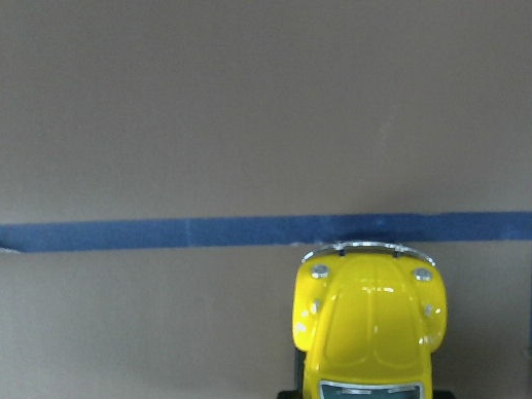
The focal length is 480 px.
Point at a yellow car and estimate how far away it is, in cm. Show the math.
Pixel: (370, 311)
Edges: (304, 367), (430, 367)
Apparent span = 430 - 304 = 126 px
True span ~ 3.5 cm
Depth = focal length * true span / apparent span = 480 * 3.5 / 126 = 13.3 cm
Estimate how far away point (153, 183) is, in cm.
16.0
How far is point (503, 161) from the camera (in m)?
0.16
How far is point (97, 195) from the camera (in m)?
0.16
